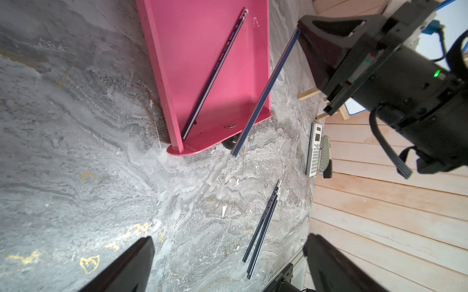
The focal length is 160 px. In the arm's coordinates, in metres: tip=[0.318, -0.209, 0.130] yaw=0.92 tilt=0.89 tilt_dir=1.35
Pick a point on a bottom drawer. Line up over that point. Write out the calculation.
Bottom drawer: at (202, 50)
Going straight down, the gripper lands at: (147, 190)
Error right in the picture ≈ 0.065 m
Error up in the picture ≈ 0.142 m
Picture right, in the arm's axes = (cos(yaw), sin(yaw)) = (cos(0.92), sin(0.92)) = (0.606, 0.796)
Picture up, in the arm's axes = (-sin(yaw), cos(yaw)) = (-0.796, 0.606)
Move = error right × picture right + error up × picture up = 0.065 × (0.606, 0.796) + 0.142 × (-0.796, 0.606) = (-0.074, 0.138) m
Target = tip + move = (0.318, -0.209) + (-0.074, 0.138) = (0.244, -0.071) m
Length of the move = √((-0.074)² + 0.138²) = 0.157 m
Lined up already (within 0.02 m)? 0.157 ≥ 0.02, so no
